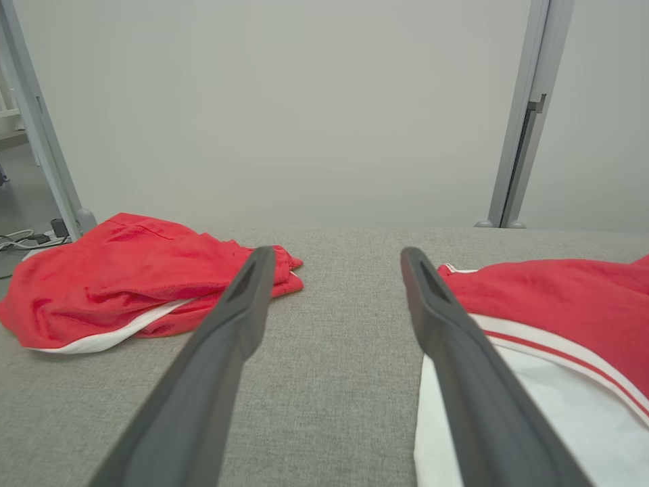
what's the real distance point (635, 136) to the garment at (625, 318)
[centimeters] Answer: ~61.1 cm
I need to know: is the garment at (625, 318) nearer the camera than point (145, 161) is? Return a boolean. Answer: True
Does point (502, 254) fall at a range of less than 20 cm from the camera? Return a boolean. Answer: False
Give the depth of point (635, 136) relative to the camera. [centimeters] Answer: ~56.8 cm
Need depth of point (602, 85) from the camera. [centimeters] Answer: ~53.9 cm
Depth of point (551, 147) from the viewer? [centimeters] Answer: ~60.6 cm
